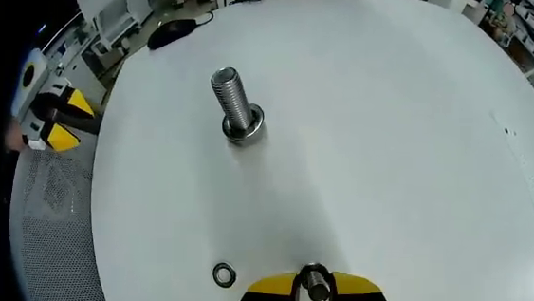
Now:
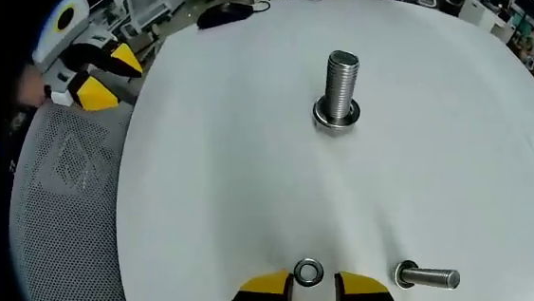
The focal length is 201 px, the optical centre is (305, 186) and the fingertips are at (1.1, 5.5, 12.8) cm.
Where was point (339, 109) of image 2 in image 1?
[242, 120]
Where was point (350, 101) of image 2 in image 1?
[250, 110]
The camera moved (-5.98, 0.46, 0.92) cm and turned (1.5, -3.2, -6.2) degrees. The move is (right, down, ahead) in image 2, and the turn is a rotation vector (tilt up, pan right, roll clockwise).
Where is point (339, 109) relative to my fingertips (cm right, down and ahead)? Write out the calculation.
Match in image 1: (242, 120)
Lens distortion: too large to triangulate
Estimated depth ≈ 13.8 cm
Right of the camera ≈ 2.4 cm
Down from the camera ≈ -5.6 cm
Offset = (right, down, depth) - fingertips = (2.4, -5.6, 13.8) - (1.1, 5.5, 12.8) = (1.3, -11.1, 1.0) cm
If I closed now, would that point be between the fingertips? no
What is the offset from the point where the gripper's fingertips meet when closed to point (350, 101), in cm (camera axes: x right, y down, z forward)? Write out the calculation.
Match in image 1: (250, 110)
Lens distortion: too large to triangulate
Estimated depth ≈ 13.3 cm
Right of the camera ≈ 3.2 cm
Down from the camera ≈ -6.1 cm
Offset = (right, down, depth) - fingertips = (3.2, -6.1, 13.3) - (1.1, 5.5, 12.8) = (2.1, -11.6, 0.5) cm
If I closed now, would that point be between the fingertips? no
